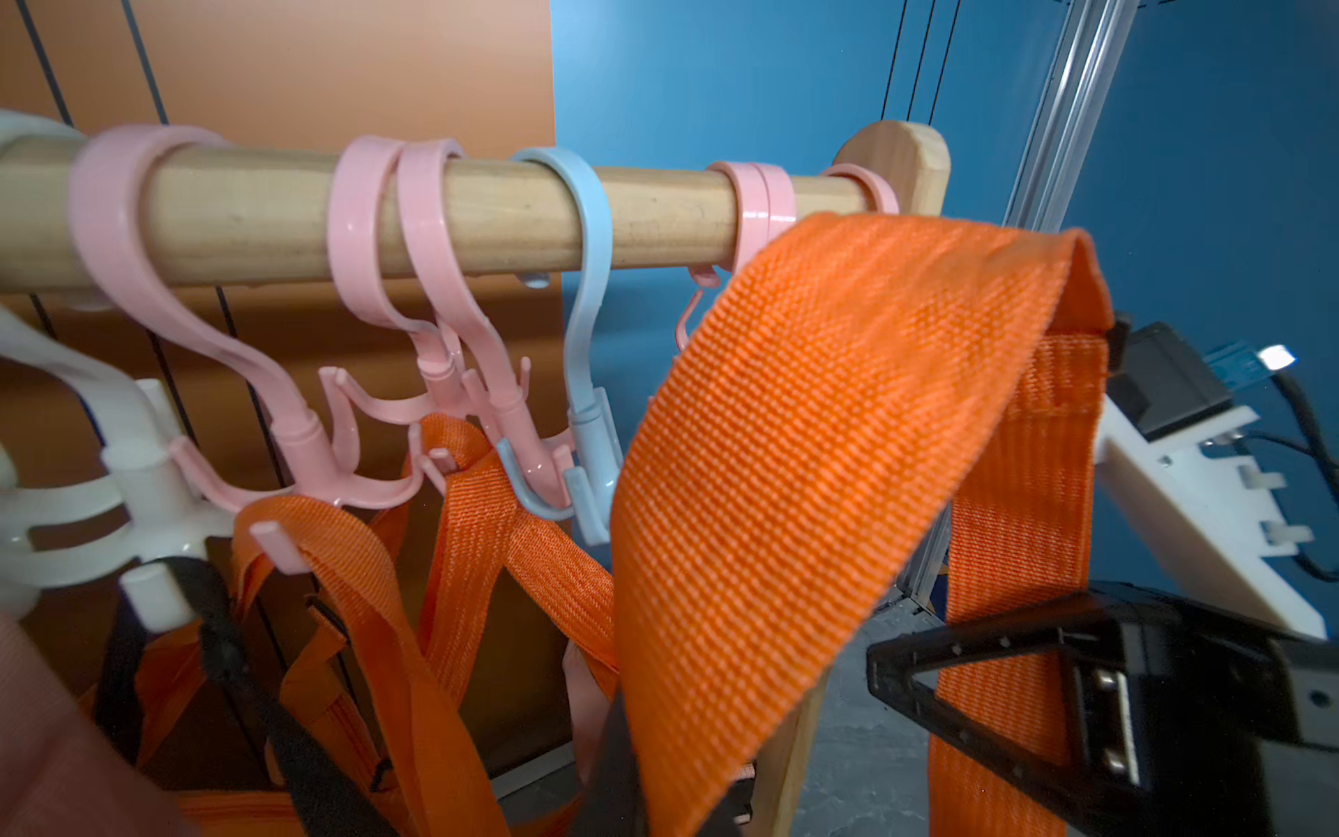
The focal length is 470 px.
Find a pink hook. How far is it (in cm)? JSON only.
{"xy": [443, 283], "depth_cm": 11.5}
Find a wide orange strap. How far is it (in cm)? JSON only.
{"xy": [783, 381], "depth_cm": 6.5}
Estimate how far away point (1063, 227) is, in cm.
56.7
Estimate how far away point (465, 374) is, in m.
0.177
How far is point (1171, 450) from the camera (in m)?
0.144
